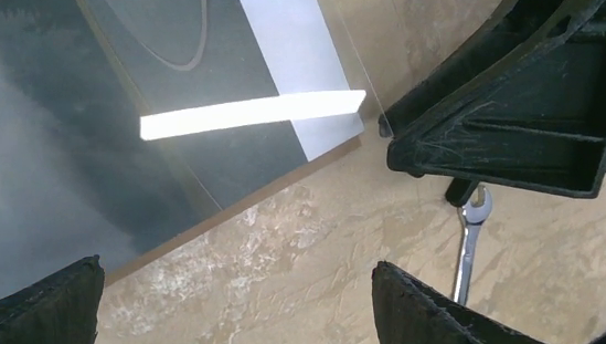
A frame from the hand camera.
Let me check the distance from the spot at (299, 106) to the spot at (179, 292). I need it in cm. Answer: about 11.1 cm
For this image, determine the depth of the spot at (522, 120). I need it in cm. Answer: about 19.7 cm
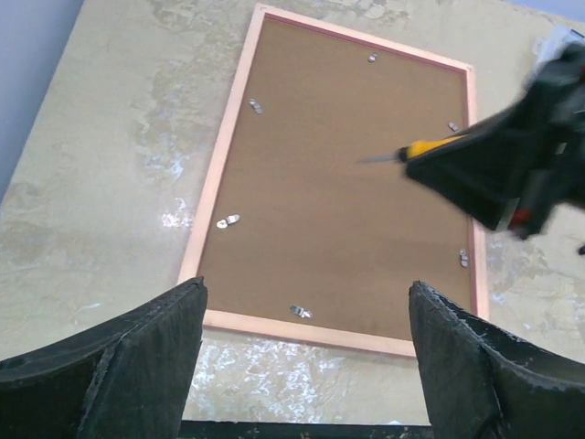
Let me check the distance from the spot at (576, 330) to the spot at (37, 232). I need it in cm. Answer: about 61.3 cm
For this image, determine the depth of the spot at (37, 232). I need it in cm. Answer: about 40.5 cm
